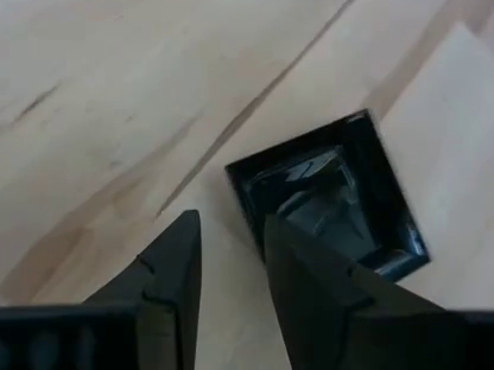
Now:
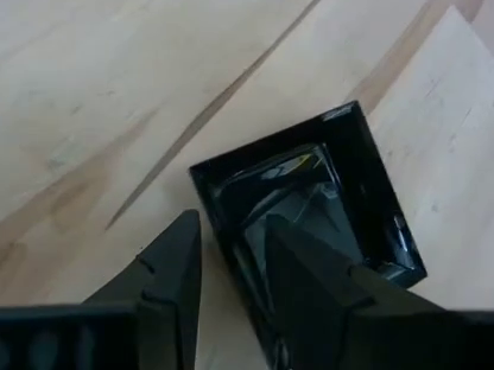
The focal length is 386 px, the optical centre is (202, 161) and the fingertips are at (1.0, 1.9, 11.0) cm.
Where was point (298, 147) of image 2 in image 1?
[317, 149]
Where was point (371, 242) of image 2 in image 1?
[380, 231]
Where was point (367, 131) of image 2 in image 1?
[376, 137]
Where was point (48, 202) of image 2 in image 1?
[109, 194]
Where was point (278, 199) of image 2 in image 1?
[305, 195]
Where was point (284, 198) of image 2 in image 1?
[310, 194]
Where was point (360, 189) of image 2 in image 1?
[371, 187]
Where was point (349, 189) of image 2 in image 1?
[362, 186]
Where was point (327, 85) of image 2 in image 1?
[343, 95]
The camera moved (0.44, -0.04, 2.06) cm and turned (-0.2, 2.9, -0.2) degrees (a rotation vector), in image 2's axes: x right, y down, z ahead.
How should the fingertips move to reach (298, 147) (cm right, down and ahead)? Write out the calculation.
In image 1: (317, 149)
Lens distortion: small
With the camera's turn undone = (317, 149) rotated by (0.2, -2.9, 0.2) degrees = (296, 148)
Shift in x = 296 - 298 = -2 px, too small to triangulate
Estimated depth ≈ 11.2 cm
Right of the camera = (x - centre x) · depth / focal length = (298 - 202) · 11.2 / 386 = 2.8 cm
Down from the camera = (y - centre y) · depth / focal length = (147 - 161) · 11.2 / 386 = -0.4 cm
From the fingertips = (right, down, depth) - fingertips = (2.8, -0.4, 11.2) - (1.0, 1.9, 11.0) = (1.8, -2.3, 0.2) cm
If I closed now, would that point be between the fingertips? no
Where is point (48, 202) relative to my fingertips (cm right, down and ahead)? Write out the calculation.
In image 1: (109, 194)
Lens distortion: small
With the camera's turn undone = (109, 194) rotated by (0.2, -2.9, 0.2) degrees = (88, 193)
Shift in x = 88 - 48 = 40 px
Pixels from centre = 88 - 202 = -114 px
Depth = (focal length · move right - pixels from centre · move ahead) / shift = (386 · 0.44 - (-114) · 2.06) / 40 = (169.84 - (-234.84)) / 40 = 404.68 / 40 = 10.1 cm
Right of the camera = (x - centre x) · depth / focal length = (48 - 202) · 10.1 / 386 = -4.0 cm
Down from the camera = (y - centre y) · depth / focal length = (202 - 161) · 10.1 / 386 = 1.1 cm
From the fingertips = (right, down, depth) - fingertips = (-4.0, 1.1, 10.1) - (1.0, 1.9, 11.0) = (-5.0, -0.8, -0.9) cm
If I closed now, would that point be between the fingertips? no
